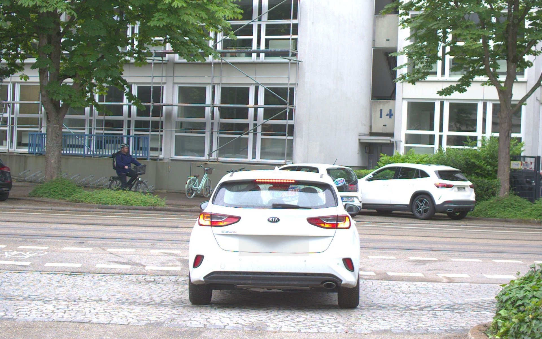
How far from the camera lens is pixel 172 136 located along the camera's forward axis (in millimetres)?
37848

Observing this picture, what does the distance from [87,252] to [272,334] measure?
7337 millimetres

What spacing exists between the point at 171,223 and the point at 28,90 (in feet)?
71.6

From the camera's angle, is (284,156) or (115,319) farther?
(284,156)

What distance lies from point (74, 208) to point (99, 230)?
23.5 feet

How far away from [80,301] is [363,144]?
1228 inches

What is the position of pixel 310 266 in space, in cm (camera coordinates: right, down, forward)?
(41, 98, 958)

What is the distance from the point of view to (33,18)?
27571 mm

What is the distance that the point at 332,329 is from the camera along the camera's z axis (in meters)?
8.92

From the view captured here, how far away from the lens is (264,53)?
36294 mm

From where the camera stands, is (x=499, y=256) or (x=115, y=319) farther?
(x=499, y=256)

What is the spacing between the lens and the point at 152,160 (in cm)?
3623

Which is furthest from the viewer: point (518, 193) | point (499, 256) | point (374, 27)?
point (374, 27)

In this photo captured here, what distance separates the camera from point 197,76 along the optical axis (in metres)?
37.3

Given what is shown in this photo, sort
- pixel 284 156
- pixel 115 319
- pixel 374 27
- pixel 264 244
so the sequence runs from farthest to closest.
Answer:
pixel 374 27 → pixel 284 156 → pixel 264 244 → pixel 115 319

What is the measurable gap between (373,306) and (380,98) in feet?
119

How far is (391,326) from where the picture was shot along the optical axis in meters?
9.21

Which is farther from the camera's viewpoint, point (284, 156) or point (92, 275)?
point (284, 156)

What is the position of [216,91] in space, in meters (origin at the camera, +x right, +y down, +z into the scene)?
(-2.04, -2.83, 37.09)

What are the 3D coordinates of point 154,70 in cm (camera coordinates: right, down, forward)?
(-454, -375, 3816)

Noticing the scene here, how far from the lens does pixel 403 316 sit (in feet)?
32.4

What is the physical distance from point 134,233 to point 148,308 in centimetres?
842

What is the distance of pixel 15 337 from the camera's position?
7.74 m
